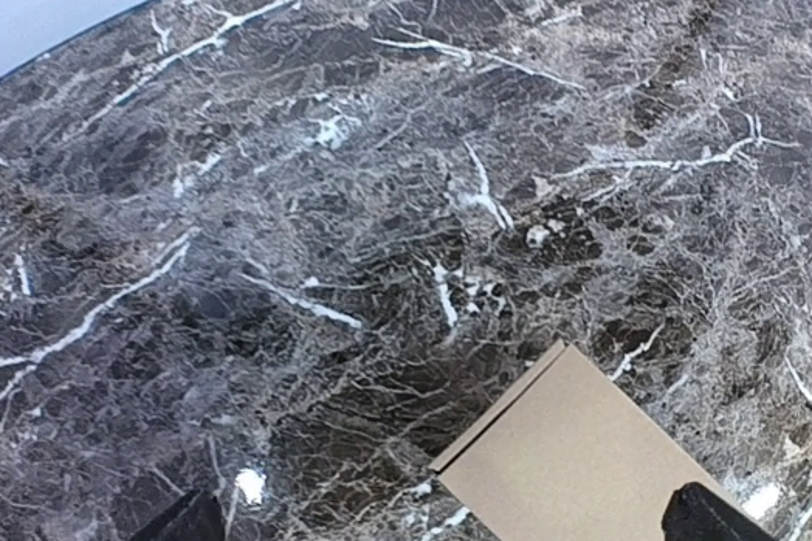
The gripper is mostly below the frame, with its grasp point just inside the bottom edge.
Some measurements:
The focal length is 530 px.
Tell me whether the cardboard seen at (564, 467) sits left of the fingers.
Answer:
No.
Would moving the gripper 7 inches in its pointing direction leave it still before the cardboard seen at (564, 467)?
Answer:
No.
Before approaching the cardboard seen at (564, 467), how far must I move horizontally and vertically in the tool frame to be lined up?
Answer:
Right: 2.2 inches; down: 4.0 inches.
